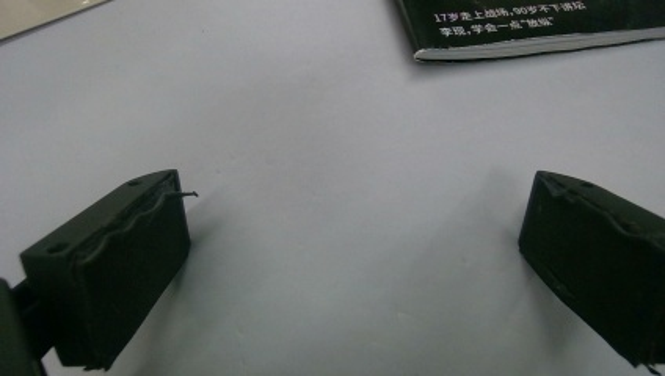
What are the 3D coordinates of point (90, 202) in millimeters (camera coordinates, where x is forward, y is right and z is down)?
(101, -72, 4)

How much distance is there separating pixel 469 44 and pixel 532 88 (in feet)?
0.089

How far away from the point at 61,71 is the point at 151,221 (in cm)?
9.0

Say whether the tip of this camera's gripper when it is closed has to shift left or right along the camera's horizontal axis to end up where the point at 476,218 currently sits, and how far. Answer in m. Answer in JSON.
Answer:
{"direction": "right", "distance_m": 0.033}

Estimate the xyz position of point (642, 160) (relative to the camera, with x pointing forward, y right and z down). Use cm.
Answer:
(10.8, 9.9, -0.9)

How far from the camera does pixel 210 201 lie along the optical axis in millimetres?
102

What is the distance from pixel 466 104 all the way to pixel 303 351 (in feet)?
0.305

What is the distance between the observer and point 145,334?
88mm

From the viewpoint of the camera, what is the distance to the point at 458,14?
0.406 feet

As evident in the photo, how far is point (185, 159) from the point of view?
0.107 meters

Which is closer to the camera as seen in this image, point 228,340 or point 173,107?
point 228,340

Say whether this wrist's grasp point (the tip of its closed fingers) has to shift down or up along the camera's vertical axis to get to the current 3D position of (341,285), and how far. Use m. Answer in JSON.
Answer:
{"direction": "down", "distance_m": 0.025}

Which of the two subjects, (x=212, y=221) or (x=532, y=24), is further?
(x=532, y=24)

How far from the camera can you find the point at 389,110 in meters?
0.115

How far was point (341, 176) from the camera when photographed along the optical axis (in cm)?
10.5

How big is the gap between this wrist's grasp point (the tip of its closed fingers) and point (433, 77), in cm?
4.9

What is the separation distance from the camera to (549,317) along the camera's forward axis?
0.090 meters

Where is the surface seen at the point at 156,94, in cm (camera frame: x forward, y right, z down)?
(11.6, -6.0, -3.2)

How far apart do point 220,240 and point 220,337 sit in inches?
1.02

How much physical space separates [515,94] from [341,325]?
0.096 metres

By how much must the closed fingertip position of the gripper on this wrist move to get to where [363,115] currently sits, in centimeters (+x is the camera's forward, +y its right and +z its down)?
(0.2, 0.0, -2.6)

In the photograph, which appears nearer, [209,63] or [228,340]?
[228,340]

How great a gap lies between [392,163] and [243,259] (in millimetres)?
53

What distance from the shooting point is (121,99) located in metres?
0.115

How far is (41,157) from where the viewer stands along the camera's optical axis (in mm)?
106
